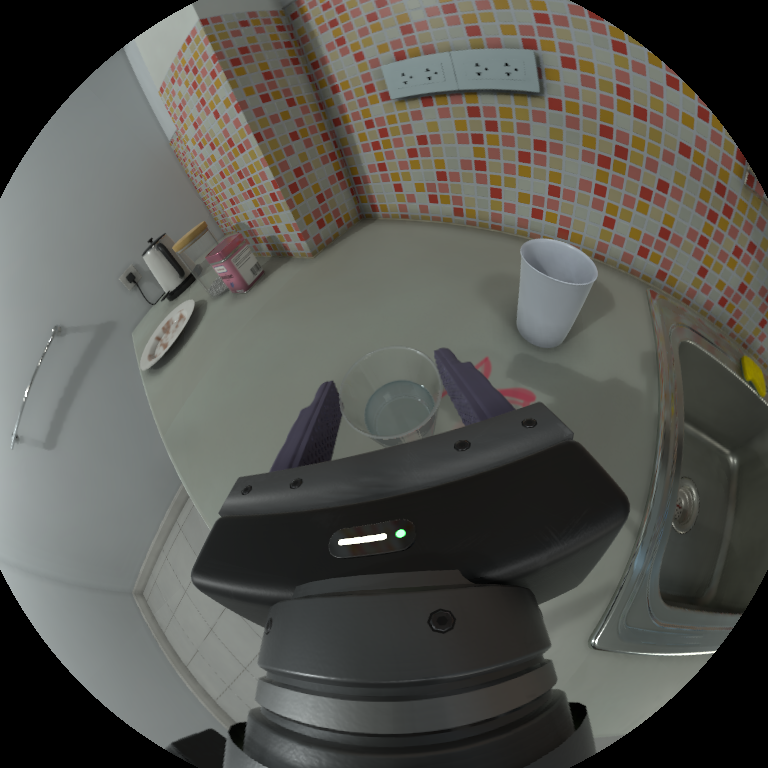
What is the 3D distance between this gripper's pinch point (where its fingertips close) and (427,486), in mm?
131

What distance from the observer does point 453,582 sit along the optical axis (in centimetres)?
3.3

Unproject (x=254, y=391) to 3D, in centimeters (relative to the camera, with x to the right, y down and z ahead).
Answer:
(-17.5, 1.0, 31.8)

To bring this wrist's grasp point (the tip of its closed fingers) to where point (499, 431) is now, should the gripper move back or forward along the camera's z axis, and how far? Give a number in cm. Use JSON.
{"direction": "back", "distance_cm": 12.0}

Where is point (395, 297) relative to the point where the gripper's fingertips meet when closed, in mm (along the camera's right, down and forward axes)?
(14, -117, 158)

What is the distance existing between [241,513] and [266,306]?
437mm

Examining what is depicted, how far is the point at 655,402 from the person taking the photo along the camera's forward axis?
0.571 feet

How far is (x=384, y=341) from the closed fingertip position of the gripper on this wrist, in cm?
12.9

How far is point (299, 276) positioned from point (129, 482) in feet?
4.897

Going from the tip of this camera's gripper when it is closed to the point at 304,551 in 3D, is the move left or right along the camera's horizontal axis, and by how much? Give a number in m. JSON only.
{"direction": "left", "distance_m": 0.020}

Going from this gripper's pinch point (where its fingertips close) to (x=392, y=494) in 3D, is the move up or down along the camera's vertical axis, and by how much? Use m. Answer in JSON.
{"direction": "down", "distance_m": 0.030}

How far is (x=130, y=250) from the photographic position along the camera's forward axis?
0.582 m

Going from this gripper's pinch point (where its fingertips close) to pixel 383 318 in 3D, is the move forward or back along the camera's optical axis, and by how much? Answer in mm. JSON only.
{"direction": "forward", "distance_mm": 141}

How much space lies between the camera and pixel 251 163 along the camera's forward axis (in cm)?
29.9

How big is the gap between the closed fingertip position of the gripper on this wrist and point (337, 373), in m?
0.126

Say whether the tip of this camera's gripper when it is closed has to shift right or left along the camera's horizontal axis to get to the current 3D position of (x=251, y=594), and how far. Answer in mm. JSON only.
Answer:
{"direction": "left", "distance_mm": 32}

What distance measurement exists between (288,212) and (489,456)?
51.5cm

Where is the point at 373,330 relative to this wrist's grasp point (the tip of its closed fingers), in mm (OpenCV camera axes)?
(-16, -65, 134)

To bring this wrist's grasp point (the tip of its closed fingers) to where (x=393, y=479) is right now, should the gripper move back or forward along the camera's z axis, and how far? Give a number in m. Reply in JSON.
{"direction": "back", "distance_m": 0.123}

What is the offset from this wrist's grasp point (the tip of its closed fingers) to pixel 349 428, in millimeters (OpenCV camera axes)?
(-37, 48, 71)
